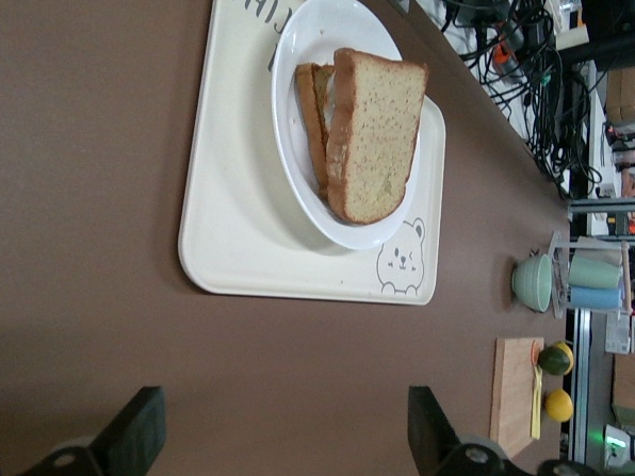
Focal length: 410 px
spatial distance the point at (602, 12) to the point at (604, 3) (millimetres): 20
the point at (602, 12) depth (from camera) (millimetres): 881
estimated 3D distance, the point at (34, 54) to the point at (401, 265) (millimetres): 395
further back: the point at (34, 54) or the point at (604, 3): point at (604, 3)
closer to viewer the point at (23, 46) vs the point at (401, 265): point at (23, 46)
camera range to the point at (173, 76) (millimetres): 269
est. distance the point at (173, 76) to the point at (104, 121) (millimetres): 58
